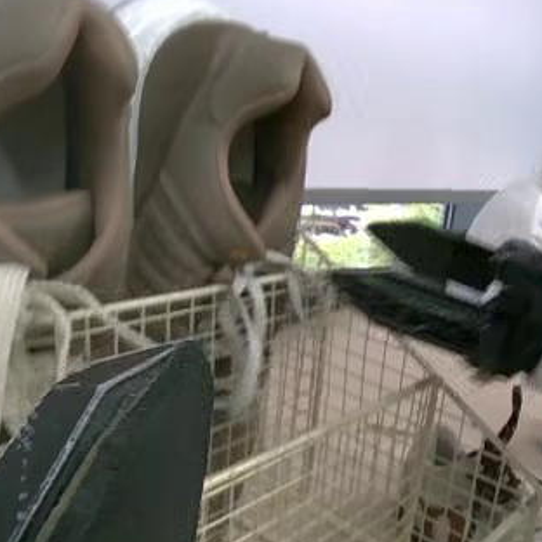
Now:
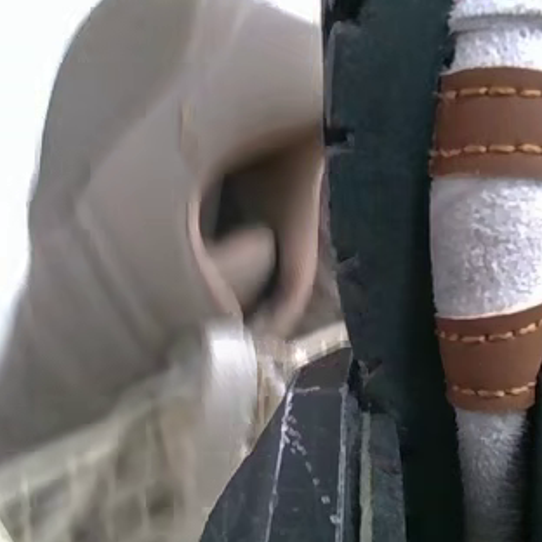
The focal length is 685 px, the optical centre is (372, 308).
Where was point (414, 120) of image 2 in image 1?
moved
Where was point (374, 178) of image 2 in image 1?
moved
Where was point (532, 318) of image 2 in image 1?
moved
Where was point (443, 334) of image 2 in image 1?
moved
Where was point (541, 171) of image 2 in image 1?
moved
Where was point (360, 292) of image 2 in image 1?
moved
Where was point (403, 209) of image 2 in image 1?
moved
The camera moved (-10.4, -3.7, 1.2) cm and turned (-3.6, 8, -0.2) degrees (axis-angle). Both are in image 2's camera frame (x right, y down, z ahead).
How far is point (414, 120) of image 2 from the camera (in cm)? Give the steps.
Match in image 1: it moved, so can't triangulate
Estimated depth ≈ 6.3 cm
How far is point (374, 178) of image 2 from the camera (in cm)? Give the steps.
Match in image 1: it moved, so can't triangulate
Estimated depth ≈ 6.5 cm
